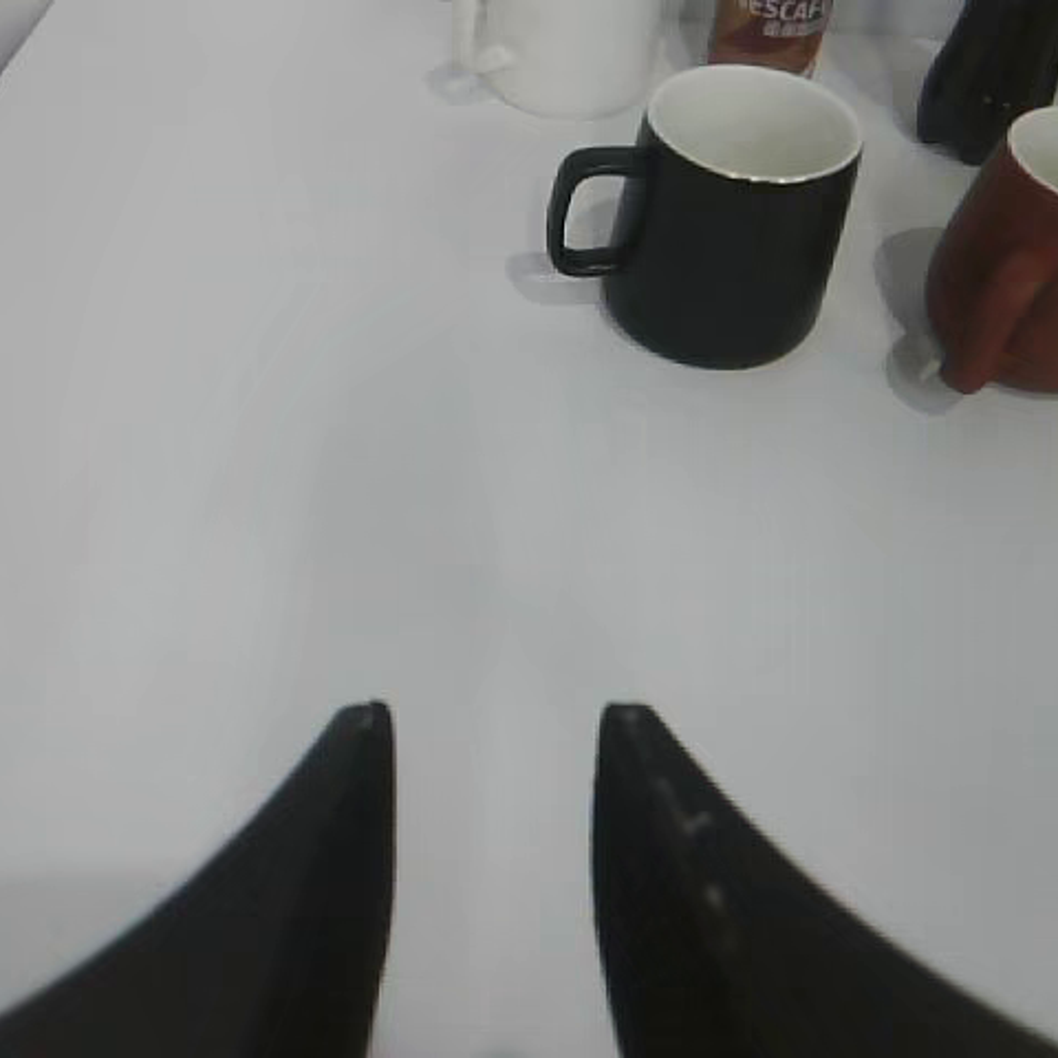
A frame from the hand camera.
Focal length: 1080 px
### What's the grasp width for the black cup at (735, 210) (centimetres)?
It's about 10.6 cm across.

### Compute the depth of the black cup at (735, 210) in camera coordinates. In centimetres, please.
It's about 37.2 cm away.

